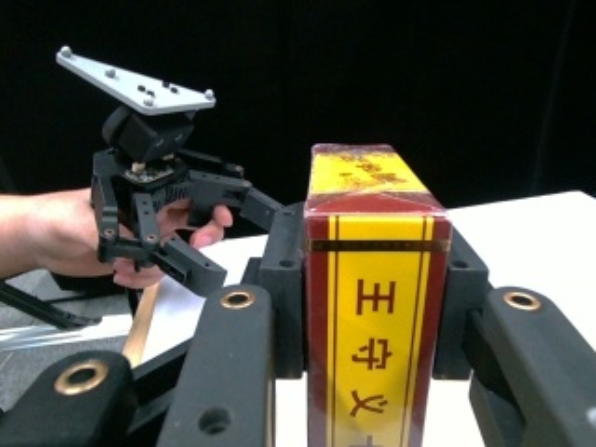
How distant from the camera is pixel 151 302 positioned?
0.370 metres

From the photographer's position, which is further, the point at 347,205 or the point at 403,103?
the point at 403,103

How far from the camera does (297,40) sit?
925 mm

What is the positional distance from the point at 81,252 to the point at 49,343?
124.6 cm

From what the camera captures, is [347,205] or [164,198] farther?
[164,198]

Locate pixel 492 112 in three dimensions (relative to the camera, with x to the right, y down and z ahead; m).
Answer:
(0.530, -0.302, 1.068)

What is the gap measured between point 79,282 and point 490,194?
1430 millimetres

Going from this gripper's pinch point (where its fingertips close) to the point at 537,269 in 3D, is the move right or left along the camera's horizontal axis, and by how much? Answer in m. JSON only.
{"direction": "right", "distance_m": 0.202}

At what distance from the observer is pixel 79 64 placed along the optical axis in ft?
0.826

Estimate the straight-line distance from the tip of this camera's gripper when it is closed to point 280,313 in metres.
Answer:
0.036

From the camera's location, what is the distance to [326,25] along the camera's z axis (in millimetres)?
917

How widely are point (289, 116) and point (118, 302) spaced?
94.8cm

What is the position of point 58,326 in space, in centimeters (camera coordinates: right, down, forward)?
(-77.8, 33.7, 136.0)

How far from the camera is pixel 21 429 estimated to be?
0.166ft

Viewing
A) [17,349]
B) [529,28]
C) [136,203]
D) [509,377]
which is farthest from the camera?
[17,349]

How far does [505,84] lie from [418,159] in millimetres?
295

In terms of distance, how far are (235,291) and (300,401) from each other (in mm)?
208

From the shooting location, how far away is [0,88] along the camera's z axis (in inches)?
36.72

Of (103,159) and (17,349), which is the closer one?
(103,159)

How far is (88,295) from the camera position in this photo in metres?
1.518

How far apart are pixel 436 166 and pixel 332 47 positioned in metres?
0.441

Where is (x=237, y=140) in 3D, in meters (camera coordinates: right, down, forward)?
(-0.148, -0.205, 1.013)

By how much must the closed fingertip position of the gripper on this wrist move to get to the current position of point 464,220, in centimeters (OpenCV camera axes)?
(17.0, -1.0, 32.7)

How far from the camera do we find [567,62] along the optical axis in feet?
3.342

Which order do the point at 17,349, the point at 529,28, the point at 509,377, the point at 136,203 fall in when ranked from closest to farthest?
the point at 509,377, the point at 136,203, the point at 529,28, the point at 17,349

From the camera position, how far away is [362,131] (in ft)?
3.435

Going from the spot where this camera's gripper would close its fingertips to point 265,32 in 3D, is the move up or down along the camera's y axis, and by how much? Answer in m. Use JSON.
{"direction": "up", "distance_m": 0.435}
